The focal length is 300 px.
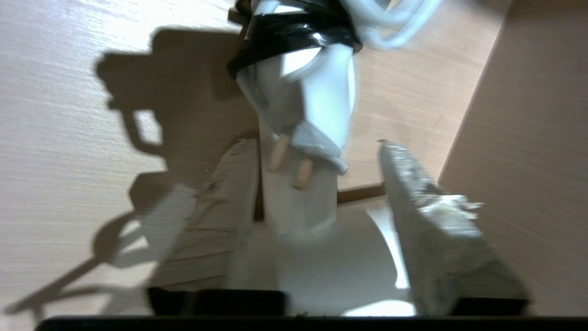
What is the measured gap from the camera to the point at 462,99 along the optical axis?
274 millimetres

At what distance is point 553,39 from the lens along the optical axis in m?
0.223

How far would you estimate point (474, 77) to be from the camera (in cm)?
27.5

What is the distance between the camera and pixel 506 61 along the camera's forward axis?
0.838 ft

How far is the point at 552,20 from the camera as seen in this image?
0.227 meters
